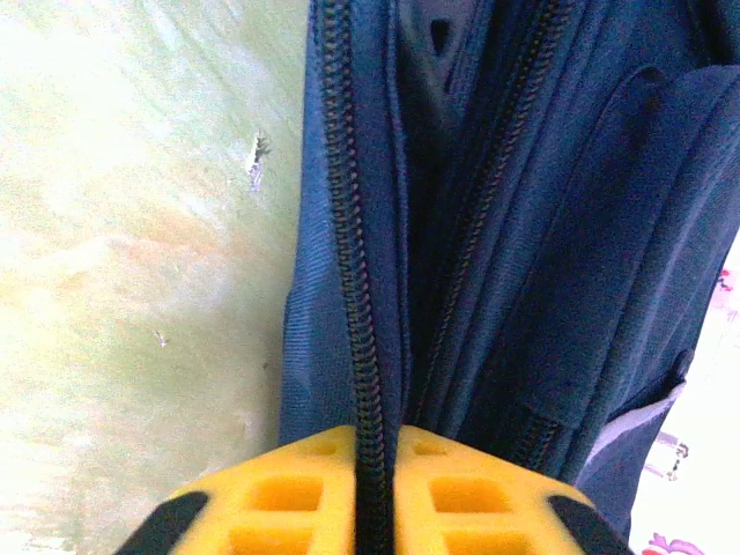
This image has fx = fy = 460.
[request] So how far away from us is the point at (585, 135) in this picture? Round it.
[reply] 11 cm.
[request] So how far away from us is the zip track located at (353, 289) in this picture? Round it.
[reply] 7 cm.
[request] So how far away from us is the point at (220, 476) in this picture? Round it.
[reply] 7 cm.
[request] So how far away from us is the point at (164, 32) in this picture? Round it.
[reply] 8 cm.
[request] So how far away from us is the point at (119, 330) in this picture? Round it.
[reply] 9 cm.
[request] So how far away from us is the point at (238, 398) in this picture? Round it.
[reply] 11 cm.
